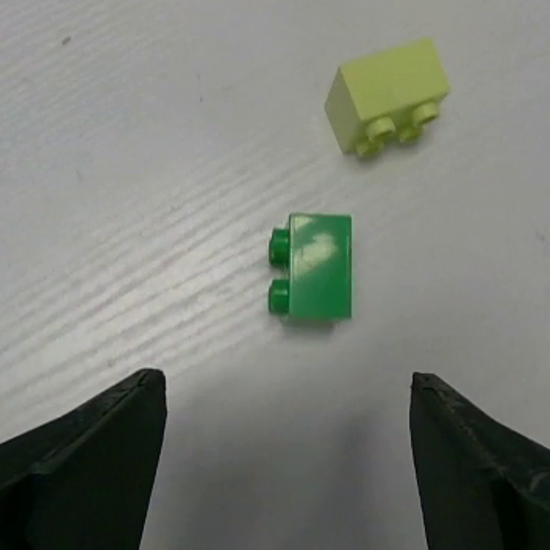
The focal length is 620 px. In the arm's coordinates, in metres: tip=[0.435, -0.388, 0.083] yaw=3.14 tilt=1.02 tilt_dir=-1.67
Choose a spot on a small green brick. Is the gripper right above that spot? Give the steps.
Small green brick: pixel (386, 92)
Going straight down, the gripper lands at: (265, 388)
Offset right in the picture ≈ 0.035 m
Offset up in the picture ≈ 0.091 m
Picture right, in the arm's axes = (cos(yaw), sin(yaw)) = (cos(3.14), sin(3.14)) = (-1.000, 0.002)
Picture up, in the arm's axes = (-sin(yaw), cos(yaw)) = (-0.002, -1.000)
Move = offset right × picture right + offset up × picture up = 0.035 × (-1.000, 0.002) + 0.091 × (-0.002, -1.000) = (-0.035, -0.091) m
Target = tip + move = (0.435, -0.388) + (-0.035, -0.091) = (0.400, -0.479) m
Length of the move = √((-0.035)² + (-0.091)²) = 0.097 m
Lined up (within 0.02 m)? 0.097 ≥ 0.02, so no
